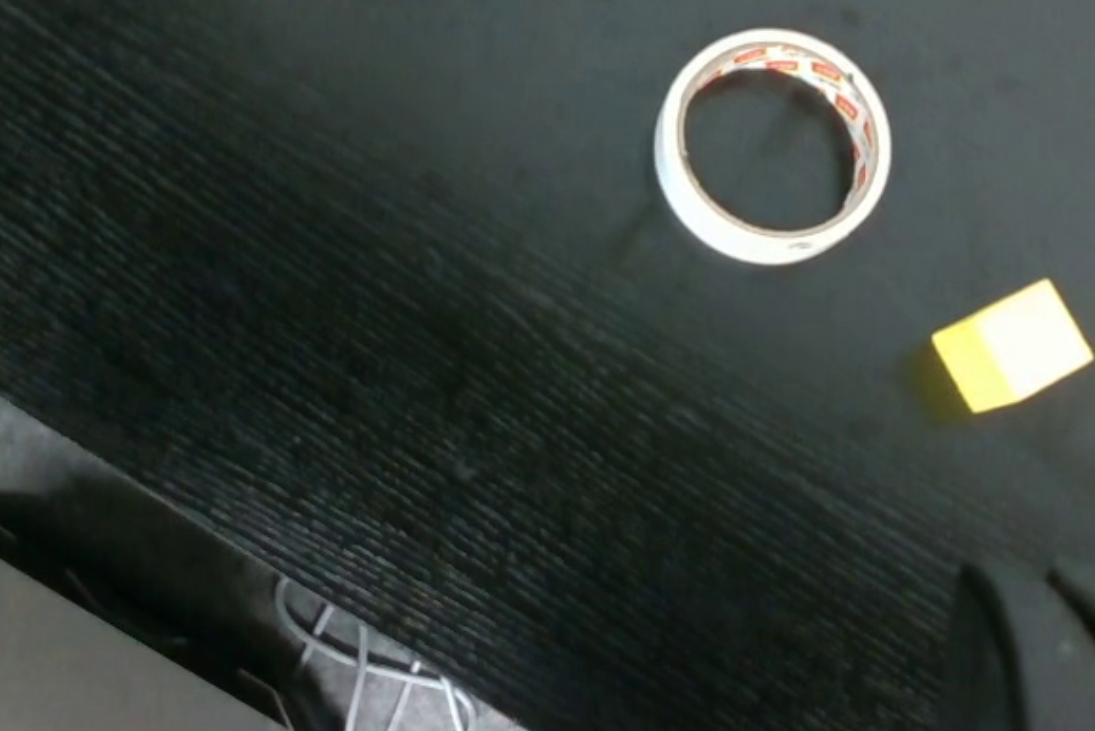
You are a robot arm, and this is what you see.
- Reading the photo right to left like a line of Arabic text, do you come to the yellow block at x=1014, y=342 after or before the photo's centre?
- before
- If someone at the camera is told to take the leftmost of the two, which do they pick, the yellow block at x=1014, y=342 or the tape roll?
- the tape roll
